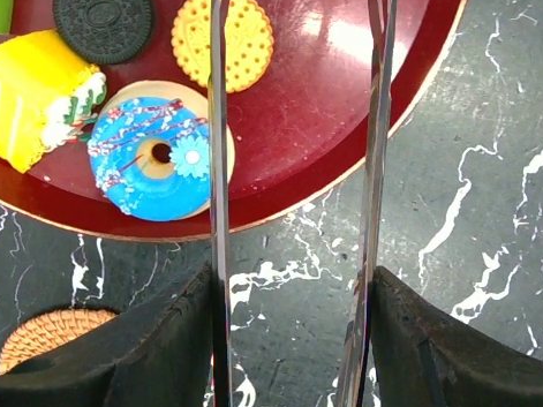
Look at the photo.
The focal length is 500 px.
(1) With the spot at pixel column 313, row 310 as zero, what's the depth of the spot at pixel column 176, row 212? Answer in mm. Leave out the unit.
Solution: -52
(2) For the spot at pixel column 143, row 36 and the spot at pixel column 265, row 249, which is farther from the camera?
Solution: spot at pixel column 265, row 249
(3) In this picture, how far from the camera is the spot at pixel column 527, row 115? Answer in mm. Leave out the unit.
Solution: 263
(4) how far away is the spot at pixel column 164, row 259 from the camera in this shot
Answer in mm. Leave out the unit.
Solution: 290
